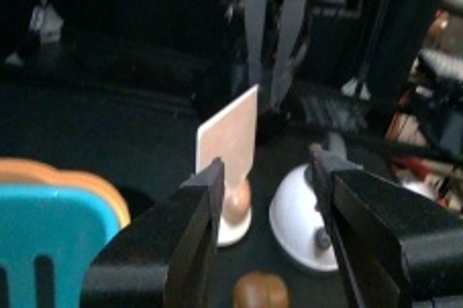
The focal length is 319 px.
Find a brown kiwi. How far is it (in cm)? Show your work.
Location: (257, 303)
Endpoints: (233, 304), (288, 304)
Size in pixels = 288 - 233 = 55 px
Real size ~ 6.3 cm
Distance = focal length * real size / size in pixels = 319 * 6.3 / 55 = 36.5 cm
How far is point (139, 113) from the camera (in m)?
0.582
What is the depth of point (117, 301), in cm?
7.0
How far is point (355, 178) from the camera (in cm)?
10.8
